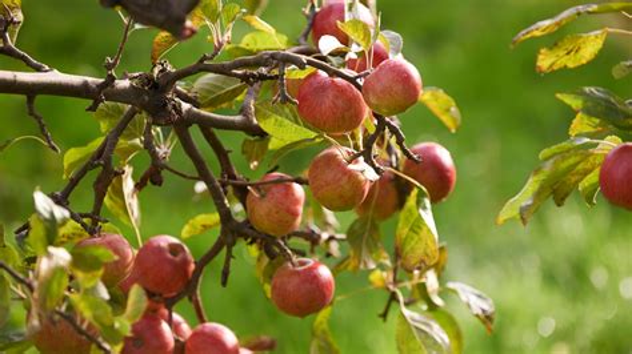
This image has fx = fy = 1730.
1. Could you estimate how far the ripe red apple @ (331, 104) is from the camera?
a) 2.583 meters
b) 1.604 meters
b
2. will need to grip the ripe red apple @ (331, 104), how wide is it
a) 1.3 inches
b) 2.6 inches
b
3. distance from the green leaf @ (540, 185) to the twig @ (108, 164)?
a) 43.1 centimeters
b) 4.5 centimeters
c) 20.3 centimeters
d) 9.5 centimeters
a
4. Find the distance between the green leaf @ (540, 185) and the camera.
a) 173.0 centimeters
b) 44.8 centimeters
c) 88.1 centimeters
a
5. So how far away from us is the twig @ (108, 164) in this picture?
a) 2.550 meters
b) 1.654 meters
b
